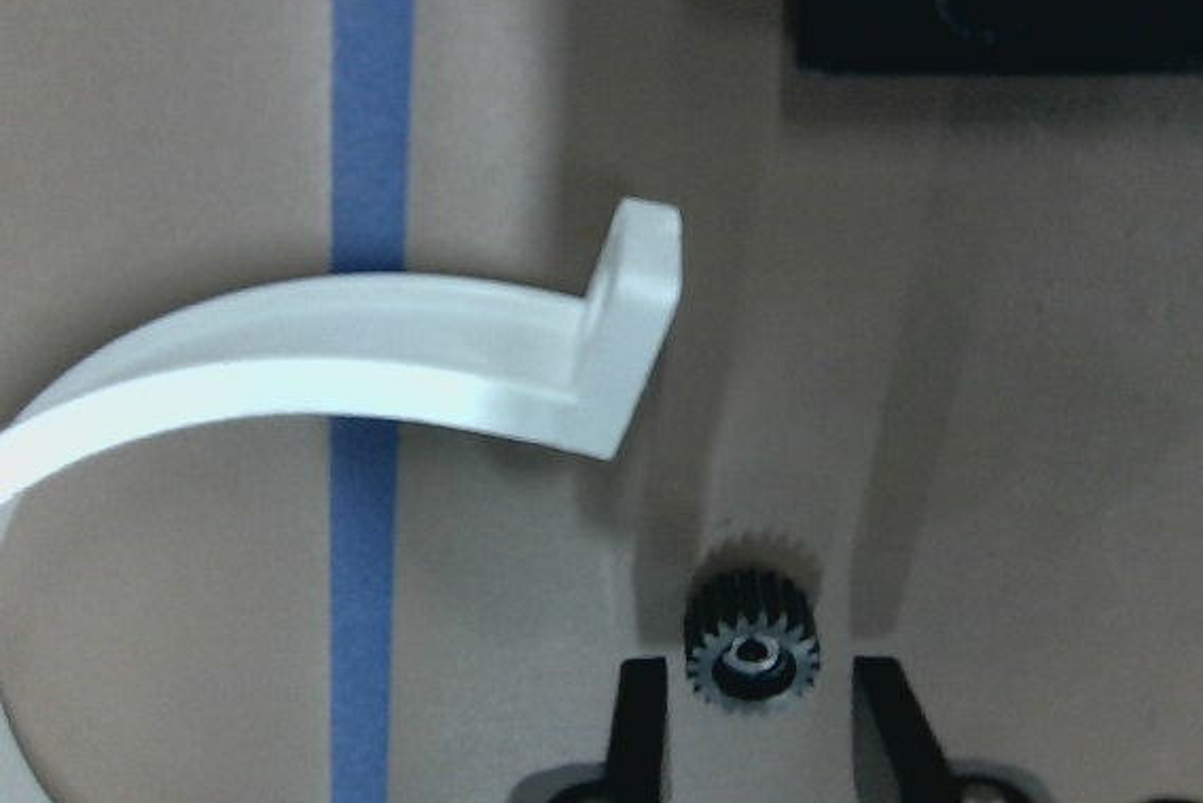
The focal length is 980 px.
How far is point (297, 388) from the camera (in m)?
0.117
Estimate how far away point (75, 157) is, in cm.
12.8
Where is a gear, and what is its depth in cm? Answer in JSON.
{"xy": [750, 636], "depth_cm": 15.5}
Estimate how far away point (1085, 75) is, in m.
0.119
